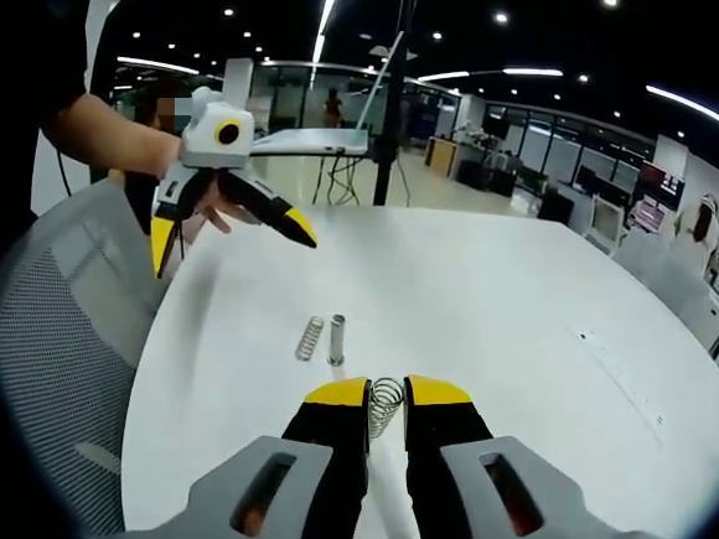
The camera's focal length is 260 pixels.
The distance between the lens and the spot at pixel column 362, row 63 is 4.37 metres.
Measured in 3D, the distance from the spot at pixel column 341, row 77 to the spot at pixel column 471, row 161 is 3.30 metres.
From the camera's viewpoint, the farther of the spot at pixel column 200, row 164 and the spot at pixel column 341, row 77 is the spot at pixel column 341, row 77.
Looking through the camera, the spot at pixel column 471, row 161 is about 4.52 metres away.
